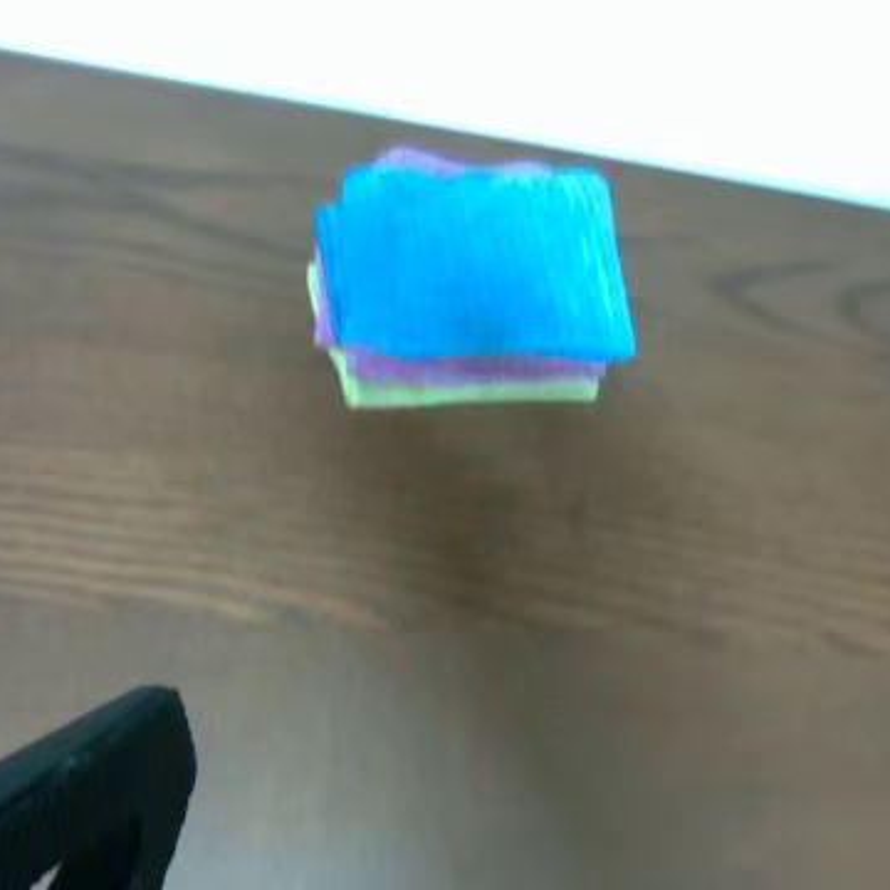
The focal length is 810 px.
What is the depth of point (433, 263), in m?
0.42
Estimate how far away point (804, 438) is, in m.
0.52
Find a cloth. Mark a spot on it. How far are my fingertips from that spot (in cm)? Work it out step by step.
Where the fingertips would meet: at (542, 730), depth: about 9.5 cm
Cloth: at (470, 258), depth: about 42.5 cm
Forward = object depth - fingertip depth = 42.5 - 9.5 = 33.0 cm
Right of the fingertips: about -4.1 cm
Down from the fingertips: about -13.3 cm
Distance = sqrt(forward^2 + right^2 + down^2) = sqrt(33.0^2 + (-4.1)^2 + (-13.3)^2) = 35.8 cm
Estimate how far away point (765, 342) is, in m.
0.55
